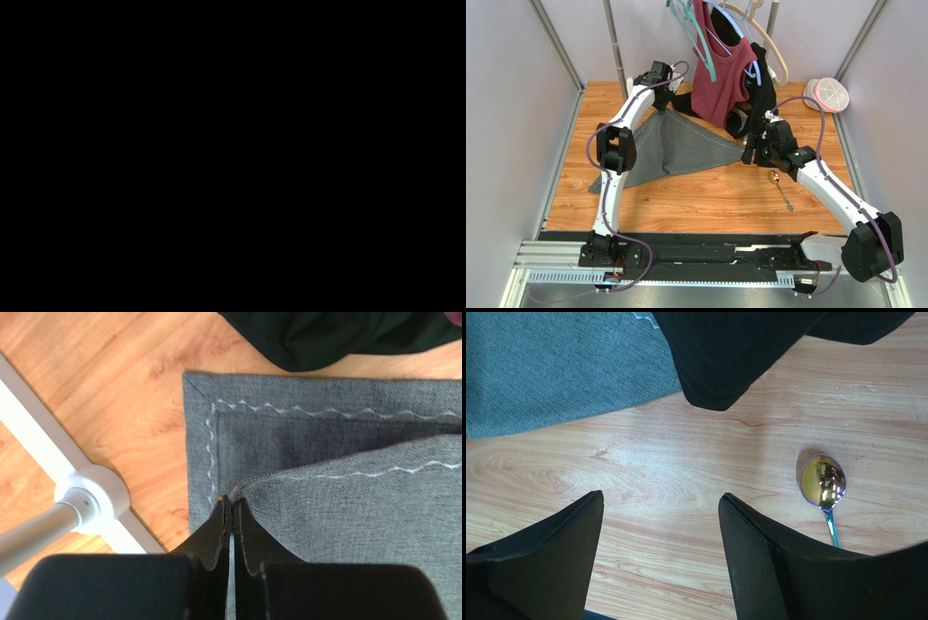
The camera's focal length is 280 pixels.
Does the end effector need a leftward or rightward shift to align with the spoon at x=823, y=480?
right

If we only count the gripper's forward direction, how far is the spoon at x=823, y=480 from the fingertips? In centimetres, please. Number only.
5.0

